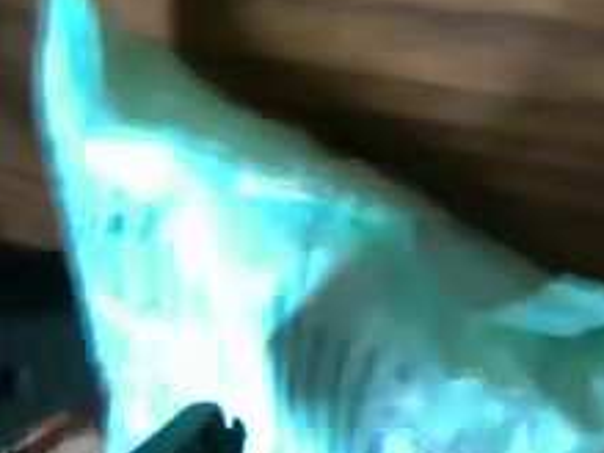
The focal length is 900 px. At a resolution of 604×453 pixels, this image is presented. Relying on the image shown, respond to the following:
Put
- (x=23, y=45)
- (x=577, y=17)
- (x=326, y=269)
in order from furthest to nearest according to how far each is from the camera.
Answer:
(x=23, y=45) → (x=326, y=269) → (x=577, y=17)

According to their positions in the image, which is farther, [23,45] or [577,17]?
[23,45]

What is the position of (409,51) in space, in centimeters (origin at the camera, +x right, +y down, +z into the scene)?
(1.2, -2.0, 9.9)

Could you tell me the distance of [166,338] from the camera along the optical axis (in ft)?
0.400

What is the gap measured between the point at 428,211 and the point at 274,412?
0.100 feet

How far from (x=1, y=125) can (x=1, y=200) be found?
0.024 m

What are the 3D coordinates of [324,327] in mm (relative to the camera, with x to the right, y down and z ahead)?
(3, 11, 103)

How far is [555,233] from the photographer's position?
0.323 feet

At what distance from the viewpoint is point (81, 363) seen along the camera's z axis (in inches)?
6.20

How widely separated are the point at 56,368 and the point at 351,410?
6.7cm

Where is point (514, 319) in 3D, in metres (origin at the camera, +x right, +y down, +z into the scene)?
(0.022, 0.010, 0.093)

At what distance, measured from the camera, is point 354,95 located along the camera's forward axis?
11.0 centimetres

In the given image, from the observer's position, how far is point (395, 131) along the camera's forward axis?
10.8 cm

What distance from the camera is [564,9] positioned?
0.081 metres

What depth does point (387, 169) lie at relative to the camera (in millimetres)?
113

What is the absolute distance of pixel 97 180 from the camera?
11.8cm

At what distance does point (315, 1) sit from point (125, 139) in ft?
0.091

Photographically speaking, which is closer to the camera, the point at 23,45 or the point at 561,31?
the point at 561,31

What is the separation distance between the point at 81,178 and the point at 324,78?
1.28 inches

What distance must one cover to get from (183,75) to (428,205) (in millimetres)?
38

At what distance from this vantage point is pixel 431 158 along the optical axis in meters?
0.106

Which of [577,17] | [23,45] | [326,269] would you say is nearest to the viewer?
[577,17]

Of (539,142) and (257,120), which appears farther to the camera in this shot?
(257,120)
